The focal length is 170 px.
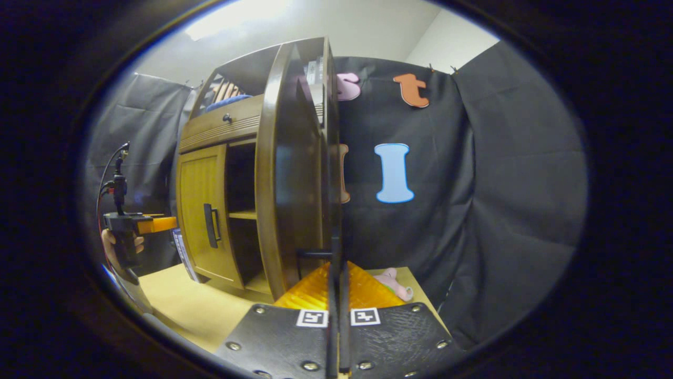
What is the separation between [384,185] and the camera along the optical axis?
0.732m

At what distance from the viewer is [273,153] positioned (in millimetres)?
104

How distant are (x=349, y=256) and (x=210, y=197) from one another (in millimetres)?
661

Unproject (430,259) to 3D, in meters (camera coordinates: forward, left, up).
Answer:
(0.731, -0.491, -0.393)

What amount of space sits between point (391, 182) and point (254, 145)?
1.904 feet

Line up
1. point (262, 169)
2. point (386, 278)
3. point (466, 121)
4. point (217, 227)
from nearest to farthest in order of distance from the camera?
point (262, 169)
point (217, 227)
point (386, 278)
point (466, 121)

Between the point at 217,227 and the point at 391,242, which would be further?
the point at 391,242

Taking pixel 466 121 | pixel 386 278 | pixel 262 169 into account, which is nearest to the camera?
pixel 262 169

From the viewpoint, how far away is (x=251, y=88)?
72.1 cm

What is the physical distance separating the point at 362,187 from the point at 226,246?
594 millimetres

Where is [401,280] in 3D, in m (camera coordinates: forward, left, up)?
(0.594, -0.273, -0.418)

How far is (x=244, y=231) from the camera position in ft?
1.626

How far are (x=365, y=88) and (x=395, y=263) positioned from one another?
1059 millimetres

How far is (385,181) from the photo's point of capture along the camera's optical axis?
28.79 inches

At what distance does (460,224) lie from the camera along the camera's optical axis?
0.697 metres

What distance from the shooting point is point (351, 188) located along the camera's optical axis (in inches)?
29.48

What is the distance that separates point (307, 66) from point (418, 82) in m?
0.664

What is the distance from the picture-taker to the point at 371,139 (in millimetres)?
743

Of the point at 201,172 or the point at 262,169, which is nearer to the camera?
the point at 262,169

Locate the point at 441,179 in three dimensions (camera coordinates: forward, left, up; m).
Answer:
(0.701, -0.502, 0.078)

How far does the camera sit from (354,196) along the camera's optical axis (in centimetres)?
74.9

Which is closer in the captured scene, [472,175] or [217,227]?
[217,227]

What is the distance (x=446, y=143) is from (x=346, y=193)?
0.586m
